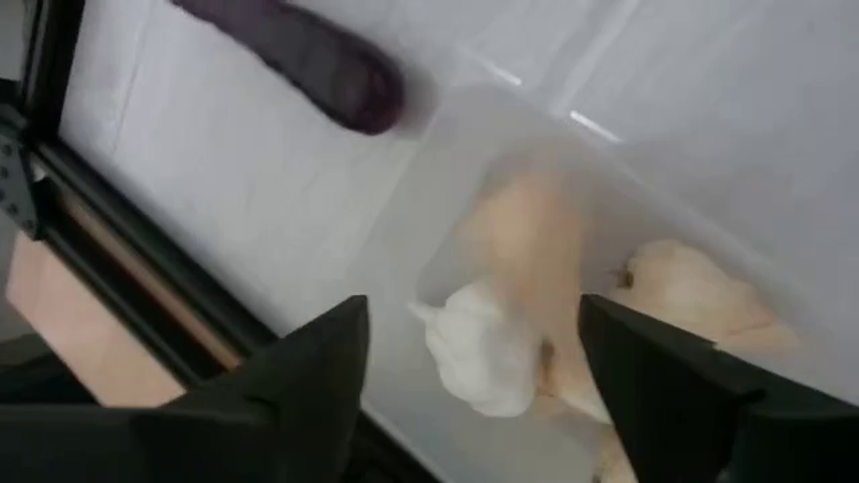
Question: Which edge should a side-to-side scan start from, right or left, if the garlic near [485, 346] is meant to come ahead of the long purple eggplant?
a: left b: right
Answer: b: right

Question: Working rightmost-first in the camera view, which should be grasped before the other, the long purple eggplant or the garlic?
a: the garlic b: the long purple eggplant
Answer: a: the garlic

